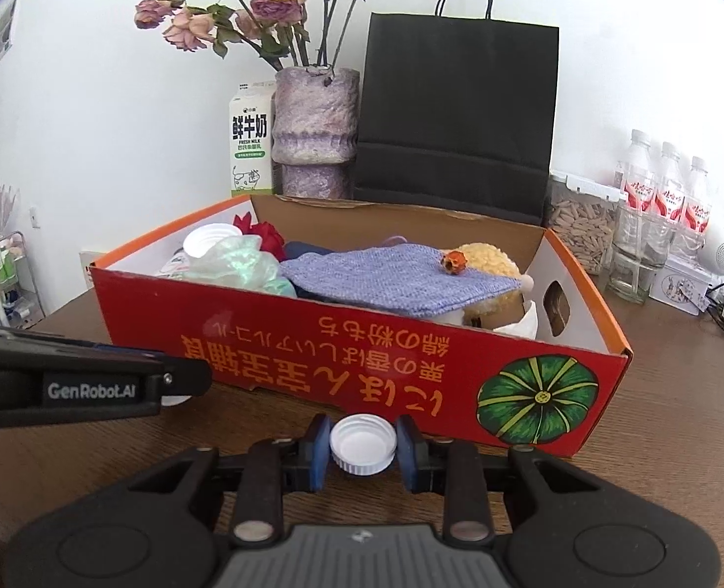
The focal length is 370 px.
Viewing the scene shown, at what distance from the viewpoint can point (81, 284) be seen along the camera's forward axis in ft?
3.349

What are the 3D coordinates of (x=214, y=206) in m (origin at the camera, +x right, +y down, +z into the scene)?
(-0.146, -0.090, 0.339)

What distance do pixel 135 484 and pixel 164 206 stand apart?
0.854m

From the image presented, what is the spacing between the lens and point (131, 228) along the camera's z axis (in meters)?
0.830

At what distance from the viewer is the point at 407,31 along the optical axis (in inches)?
15.55

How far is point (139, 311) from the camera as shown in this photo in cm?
20.1

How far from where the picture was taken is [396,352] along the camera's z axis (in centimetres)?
16.1

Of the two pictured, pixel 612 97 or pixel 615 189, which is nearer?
pixel 615 189

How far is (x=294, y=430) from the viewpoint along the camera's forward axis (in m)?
0.182

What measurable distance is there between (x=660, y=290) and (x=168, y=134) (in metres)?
0.946

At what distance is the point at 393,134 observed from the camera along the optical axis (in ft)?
1.480

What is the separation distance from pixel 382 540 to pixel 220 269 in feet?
0.547

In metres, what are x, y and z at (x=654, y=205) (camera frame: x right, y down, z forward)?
(0.432, -0.148, 0.407)

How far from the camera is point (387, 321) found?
155 millimetres

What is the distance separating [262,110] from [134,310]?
0.427m

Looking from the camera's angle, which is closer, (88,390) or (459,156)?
(88,390)

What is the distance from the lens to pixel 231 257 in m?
0.189

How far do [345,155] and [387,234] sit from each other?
19.1 centimetres

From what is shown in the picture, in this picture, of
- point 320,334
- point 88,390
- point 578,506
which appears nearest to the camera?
point 578,506

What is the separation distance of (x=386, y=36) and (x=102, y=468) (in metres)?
0.536

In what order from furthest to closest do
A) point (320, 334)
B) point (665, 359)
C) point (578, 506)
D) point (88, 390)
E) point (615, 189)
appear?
1. point (615, 189)
2. point (665, 359)
3. point (320, 334)
4. point (88, 390)
5. point (578, 506)

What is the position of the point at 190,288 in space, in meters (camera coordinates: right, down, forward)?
(-0.089, -0.005, 0.178)
